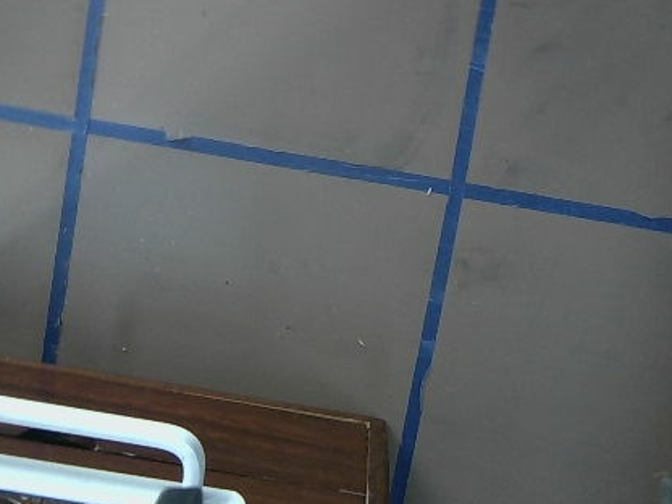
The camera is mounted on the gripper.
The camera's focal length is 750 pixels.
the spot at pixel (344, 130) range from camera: 46.9 centimetres
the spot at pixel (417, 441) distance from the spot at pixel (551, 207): 17.5 centimetres
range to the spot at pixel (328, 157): 47.2 centimetres
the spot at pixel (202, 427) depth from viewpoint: 43.7 centimetres
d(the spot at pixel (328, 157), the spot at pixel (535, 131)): 13.0 centimetres
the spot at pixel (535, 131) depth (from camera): 46.1 centimetres
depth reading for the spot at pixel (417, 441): 49.3 centimetres
